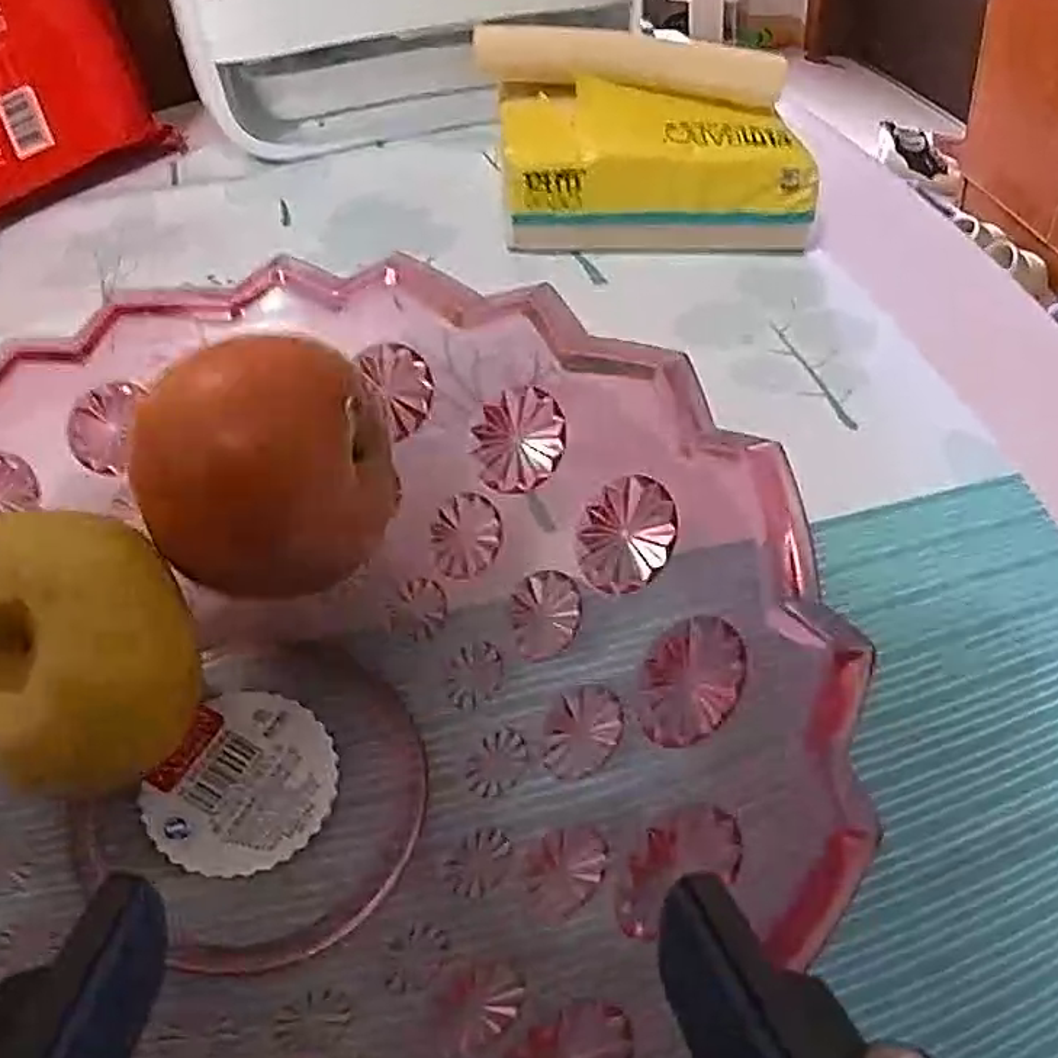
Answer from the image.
Would the red apple seen at [266, 466] have to move rightward in the image to sit directly above or below the yellow apple seen at [71, 646]?
A. no B. yes
Answer: A
Would shifting the red apple seen at [266, 466] to the right, in the camera's view, reduce its clearance from the yellow apple seen at [71, 646]?
A. yes B. no
Answer: B
